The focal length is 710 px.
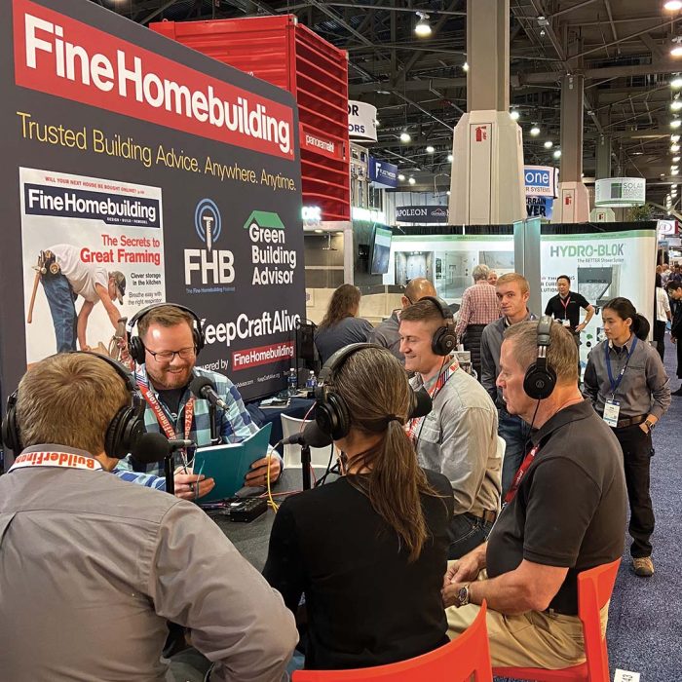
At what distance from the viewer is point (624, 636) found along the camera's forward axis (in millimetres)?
3102

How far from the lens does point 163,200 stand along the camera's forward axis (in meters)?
3.21

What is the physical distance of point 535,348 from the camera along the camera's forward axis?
2.02 meters

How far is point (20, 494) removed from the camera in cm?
120

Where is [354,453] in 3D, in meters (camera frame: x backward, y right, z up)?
(-1.55, 0.03, -0.25)

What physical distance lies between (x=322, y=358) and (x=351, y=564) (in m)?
3.42

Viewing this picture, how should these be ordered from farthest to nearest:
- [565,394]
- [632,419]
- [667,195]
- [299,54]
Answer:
[667,195], [299,54], [632,419], [565,394]

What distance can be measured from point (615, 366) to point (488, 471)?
1.81 meters

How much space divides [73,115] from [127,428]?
1805mm

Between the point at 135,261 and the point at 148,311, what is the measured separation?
526 mm

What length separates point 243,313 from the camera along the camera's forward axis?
12.8 feet

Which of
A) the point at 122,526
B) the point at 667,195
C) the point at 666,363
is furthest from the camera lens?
the point at 667,195

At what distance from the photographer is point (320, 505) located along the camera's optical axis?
143cm

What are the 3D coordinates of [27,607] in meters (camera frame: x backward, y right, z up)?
(-1.13, -0.50, -0.43)

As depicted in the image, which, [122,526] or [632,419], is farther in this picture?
[632,419]

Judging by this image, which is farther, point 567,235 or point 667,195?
point 667,195

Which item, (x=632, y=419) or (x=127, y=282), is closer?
(x=127, y=282)

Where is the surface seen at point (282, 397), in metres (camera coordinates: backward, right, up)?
(-4.33, -0.36, -0.35)

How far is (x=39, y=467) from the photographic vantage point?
1236 millimetres

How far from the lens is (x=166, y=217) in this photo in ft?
10.6

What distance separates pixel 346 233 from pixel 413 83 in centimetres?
1102

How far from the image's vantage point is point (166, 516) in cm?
118

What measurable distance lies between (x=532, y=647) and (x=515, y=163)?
25.9 ft
